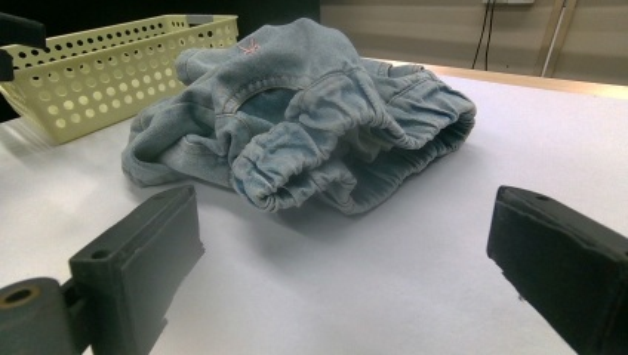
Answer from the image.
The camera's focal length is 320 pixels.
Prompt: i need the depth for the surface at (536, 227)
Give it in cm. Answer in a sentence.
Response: The surface at (536, 227) sits 7.5 centimeters from the camera.

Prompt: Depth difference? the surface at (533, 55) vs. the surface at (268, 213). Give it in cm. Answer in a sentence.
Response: Measured from the camera, the surface at (533, 55) sits behind the surface at (268, 213) by 101.0 centimeters.

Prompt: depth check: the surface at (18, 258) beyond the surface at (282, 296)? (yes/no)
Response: Yes.

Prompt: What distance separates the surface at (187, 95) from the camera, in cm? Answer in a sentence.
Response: The surface at (187, 95) is at a depth of 24.7 centimeters.

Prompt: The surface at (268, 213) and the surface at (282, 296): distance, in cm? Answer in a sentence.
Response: In the real scene, the surface at (268, 213) and the surface at (282, 296) are separated by 7.0 centimeters, point to point.

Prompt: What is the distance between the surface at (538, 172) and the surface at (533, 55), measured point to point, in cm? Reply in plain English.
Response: Straight-line distance, the surface at (538, 172) to the surface at (533, 55): 130.4 centimeters.

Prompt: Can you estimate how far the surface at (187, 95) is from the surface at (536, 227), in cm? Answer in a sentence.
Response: The estimated distance from the surface at (187, 95) to the surface at (536, 227) is 24.0 centimeters.

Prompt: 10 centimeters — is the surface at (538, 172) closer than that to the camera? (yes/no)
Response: No.

